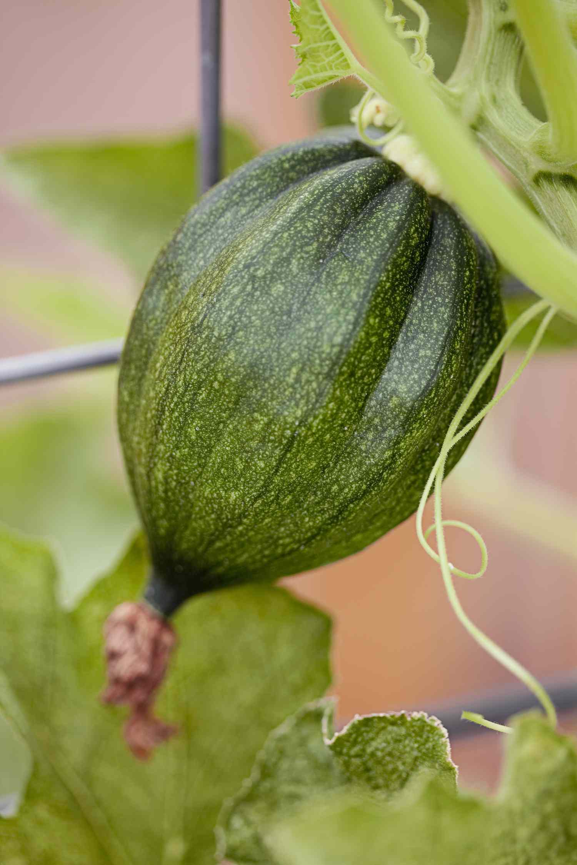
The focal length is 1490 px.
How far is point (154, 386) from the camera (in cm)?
34.3
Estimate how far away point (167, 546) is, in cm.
36.6
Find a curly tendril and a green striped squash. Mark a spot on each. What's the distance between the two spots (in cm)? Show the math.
Curly tendril: at (468, 528), depth ≈ 32.5 cm
Green striped squash: at (298, 366), depth ≈ 32.4 cm
Difference across the image ≈ 5.1 cm
Depth difference = 32.5 - 32.4 = 0.1 cm
Distance = √(difference across the image² + depth difference²) = √(5.1² + 0.1²) = 5.1 cm
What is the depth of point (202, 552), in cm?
35.8
